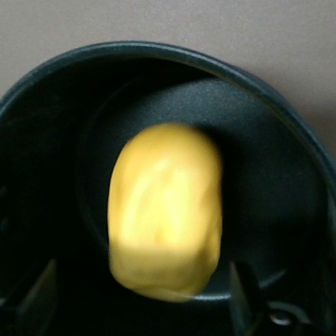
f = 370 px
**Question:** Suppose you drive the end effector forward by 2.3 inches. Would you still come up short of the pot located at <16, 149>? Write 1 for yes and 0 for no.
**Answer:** 0

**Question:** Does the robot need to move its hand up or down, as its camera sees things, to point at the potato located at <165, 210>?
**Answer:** Up.

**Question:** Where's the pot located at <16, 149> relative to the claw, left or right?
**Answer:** Left.

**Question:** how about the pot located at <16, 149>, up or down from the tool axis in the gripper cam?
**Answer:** Up.

